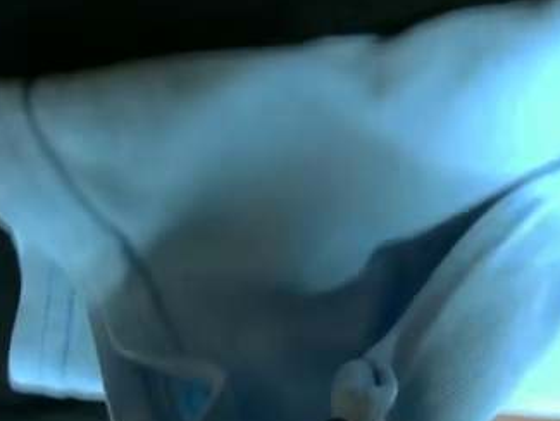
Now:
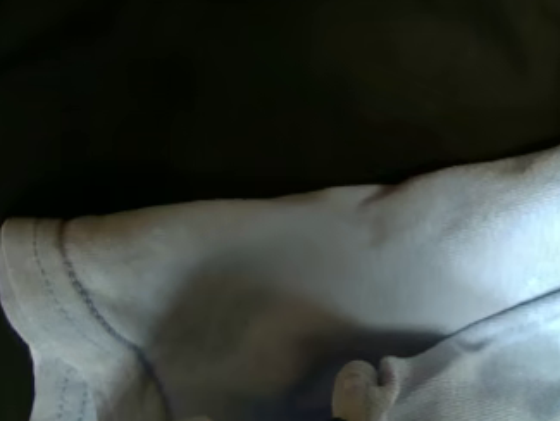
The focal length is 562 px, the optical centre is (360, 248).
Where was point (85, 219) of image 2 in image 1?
[51, 78]
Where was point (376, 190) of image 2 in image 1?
[374, 40]
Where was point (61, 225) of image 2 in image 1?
[25, 86]
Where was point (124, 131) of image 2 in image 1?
out of view
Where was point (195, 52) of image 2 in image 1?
out of view
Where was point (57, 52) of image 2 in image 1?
out of view
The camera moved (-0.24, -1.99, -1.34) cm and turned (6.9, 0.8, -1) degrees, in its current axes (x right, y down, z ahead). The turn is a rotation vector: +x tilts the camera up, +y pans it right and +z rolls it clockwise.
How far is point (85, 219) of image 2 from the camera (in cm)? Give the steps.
Same point in image 1: (51, 78)
Lens distortion: small
Corrected for the turn = (51, 78) rotated by (-6.9, -0.8, 1) degrees = (52, 143)
Disparity in y = 143 − 219 = -76 px
Pixels from centre = 143 − 248 = -105 px
Depth = (focal length × move down − pixels from centre × move ahead) / disparity = (562 × (-1.99) − (-105) × (-1.34)) / (-76) = (-1118.38 − 140.7) / (-76) = -1259.08 / (-76) = 16.6 cm
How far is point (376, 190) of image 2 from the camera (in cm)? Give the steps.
Same point in image 1: (374, 40)
Lens distortion: small
Corrected for the turn = (374, 40) rotated by (-6.9, -0.8, 1) degrees = (369, 114)
Disparity in y = 114 − 190 = -76 px
Pixels from centre = 114 − 248 = -134 px
Depth = (focal length × move down − pixels from centre × move ahead) / disparity = (562 × (-1.99) − (-134) × (-1.34)) / (-76) = (-1118.38 − 179.56) / (-76) = -1297.94 / (-76) = 17.1 cm
